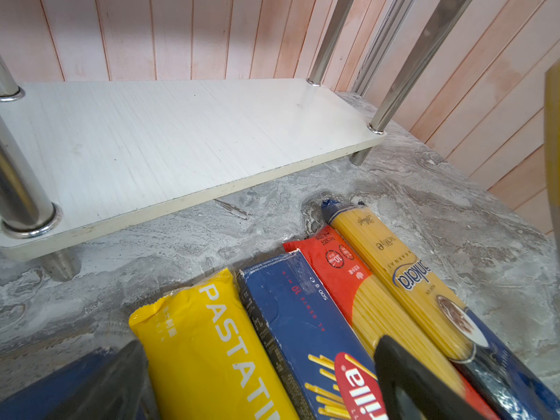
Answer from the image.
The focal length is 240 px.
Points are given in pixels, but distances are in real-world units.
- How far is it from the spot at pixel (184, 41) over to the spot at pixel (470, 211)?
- 61.8 cm
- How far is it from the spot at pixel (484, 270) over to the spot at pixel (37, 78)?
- 73.1 cm
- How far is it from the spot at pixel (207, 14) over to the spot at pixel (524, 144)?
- 72.6 cm
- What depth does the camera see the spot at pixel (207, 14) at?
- 42.0 cm
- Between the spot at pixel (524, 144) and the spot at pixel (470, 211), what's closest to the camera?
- the spot at pixel (470, 211)
